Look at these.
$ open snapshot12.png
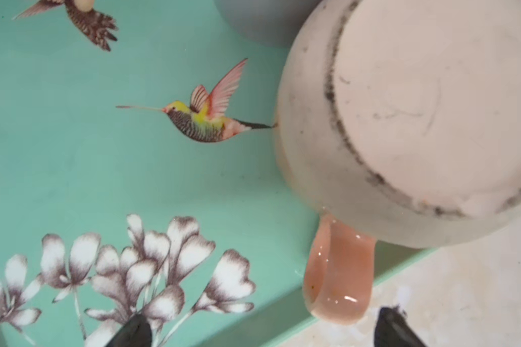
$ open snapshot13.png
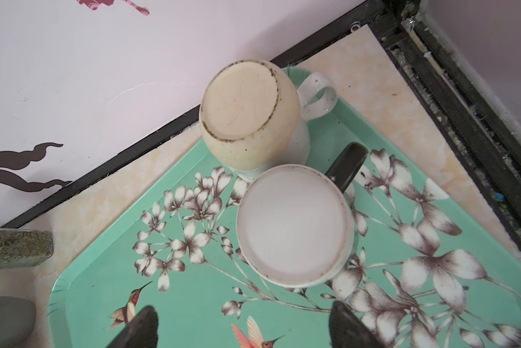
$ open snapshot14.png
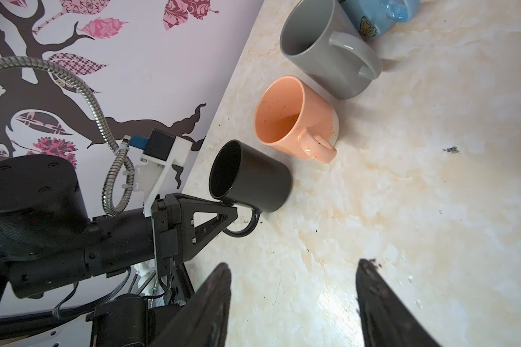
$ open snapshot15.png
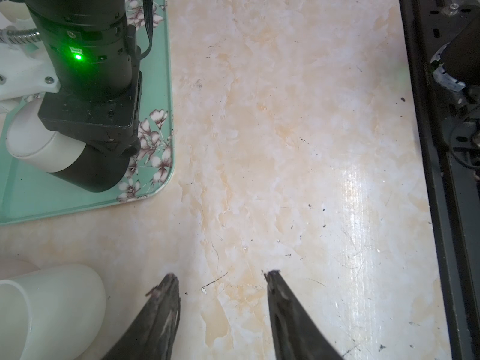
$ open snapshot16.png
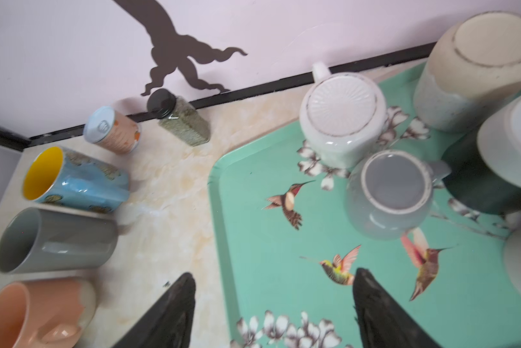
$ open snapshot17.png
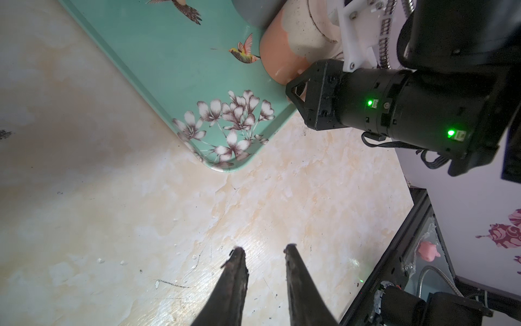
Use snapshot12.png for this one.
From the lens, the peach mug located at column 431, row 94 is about 0.091 meters away.
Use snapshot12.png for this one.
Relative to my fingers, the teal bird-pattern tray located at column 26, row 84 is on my left.
